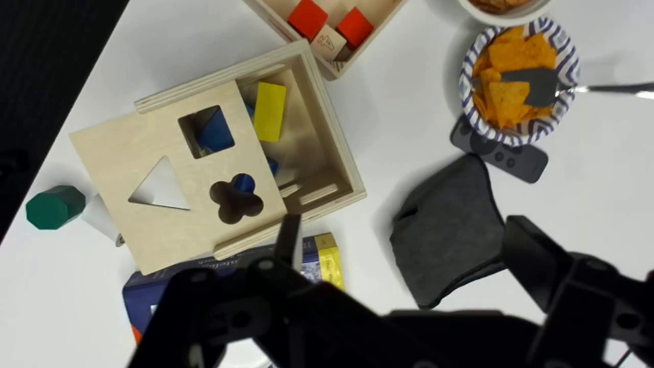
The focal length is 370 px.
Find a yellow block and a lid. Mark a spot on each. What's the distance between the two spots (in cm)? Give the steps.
Yellow block: pixel (269, 111), depth: about 39.2 cm
Lid: pixel (199, 170), depth: about 30.8 cm
Difference across the image: about 7.8 cm
Depth difference = 39.2 - 30.8 = 8.4 cm
Straight-line distance = sqrt(difference across the image^2 + depth difference^2) = sqrt(7.8^2 + 8.4^2) = 11.5 cm
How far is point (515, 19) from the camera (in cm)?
40.5
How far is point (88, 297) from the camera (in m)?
0.440
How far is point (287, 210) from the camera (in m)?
0.346
